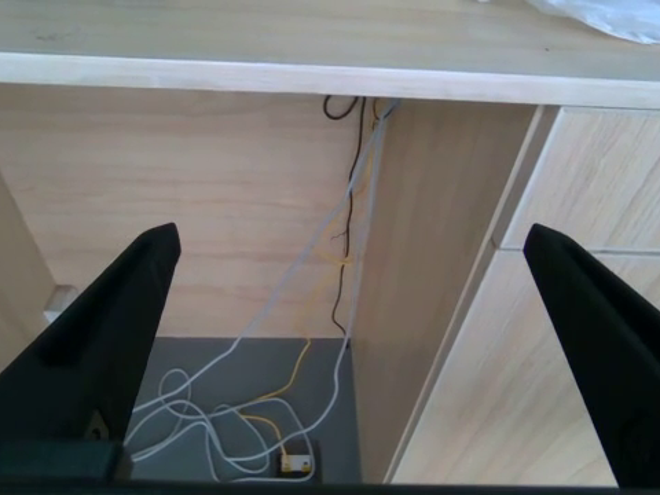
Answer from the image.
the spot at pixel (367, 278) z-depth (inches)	38.2
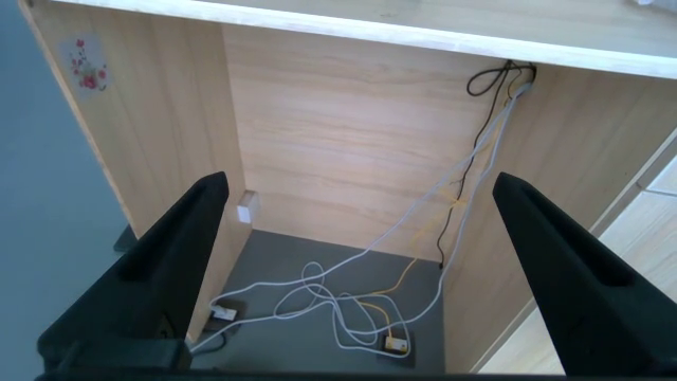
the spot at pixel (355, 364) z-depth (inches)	40.8
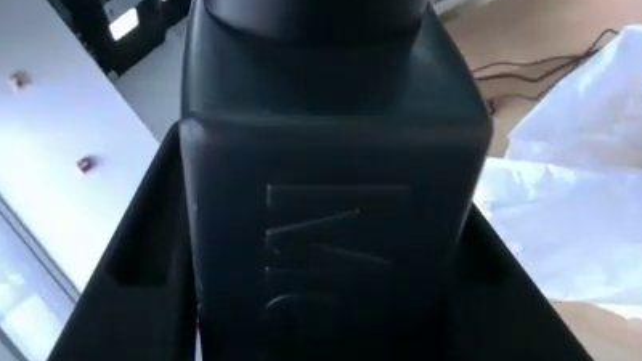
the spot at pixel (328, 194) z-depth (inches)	2.5
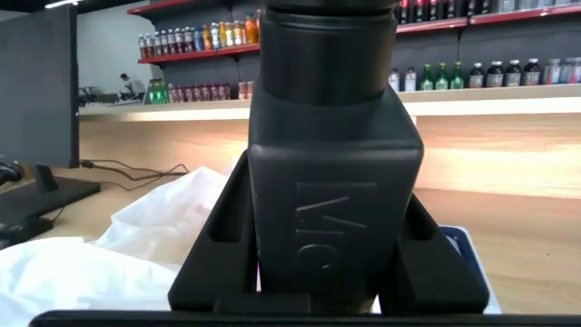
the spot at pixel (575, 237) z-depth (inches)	17.1
